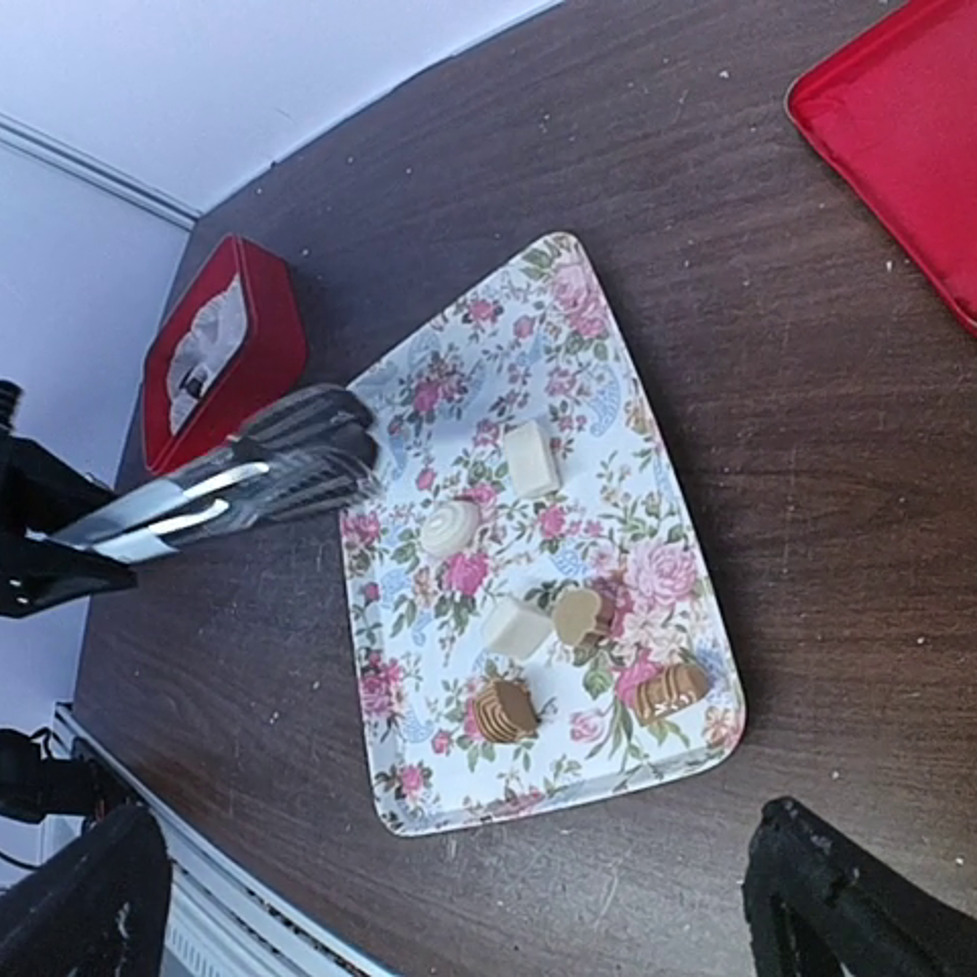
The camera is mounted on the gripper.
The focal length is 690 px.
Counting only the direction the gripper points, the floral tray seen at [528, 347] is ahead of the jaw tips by 322mm.
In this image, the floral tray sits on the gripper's right.
